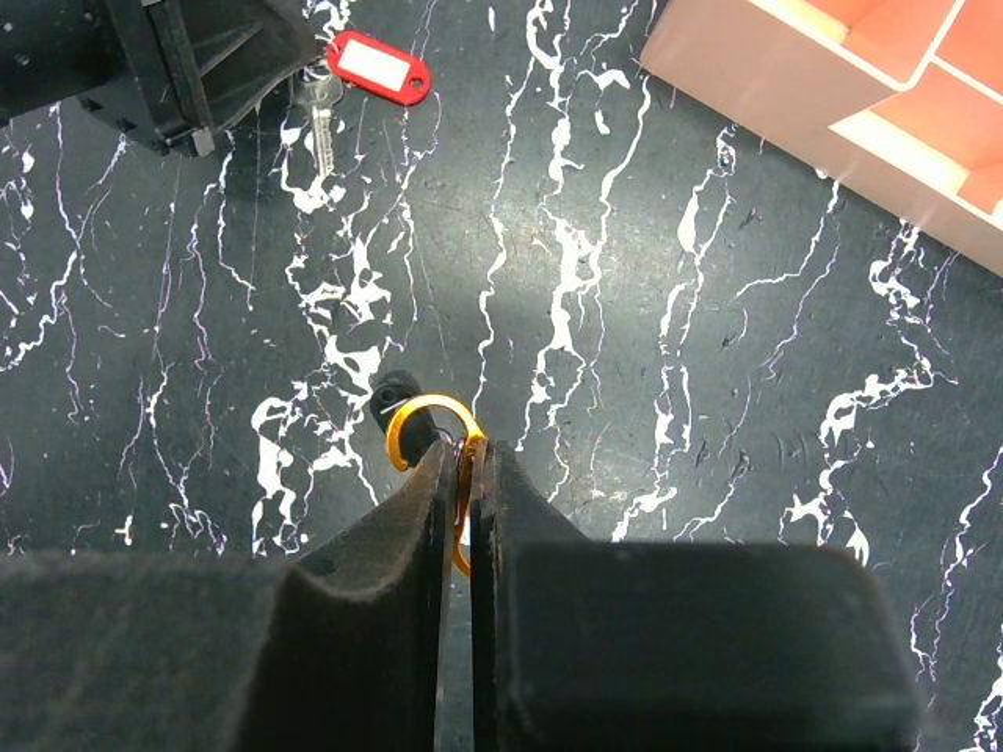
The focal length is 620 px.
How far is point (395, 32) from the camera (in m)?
0.283
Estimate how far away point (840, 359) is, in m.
0.309
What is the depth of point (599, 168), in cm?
29.3
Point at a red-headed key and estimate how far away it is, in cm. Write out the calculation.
Location: (364, 61)
Endpoints: (330, 47), (429, 90)
Span in the image = √((429 - 330)² + (90 - 47)²) = 108 px
Physical span ≈ 4.9 cm
Distance = focal length × physical span / span in the image = 620 × 4.9 / 108 = 28.1 cm
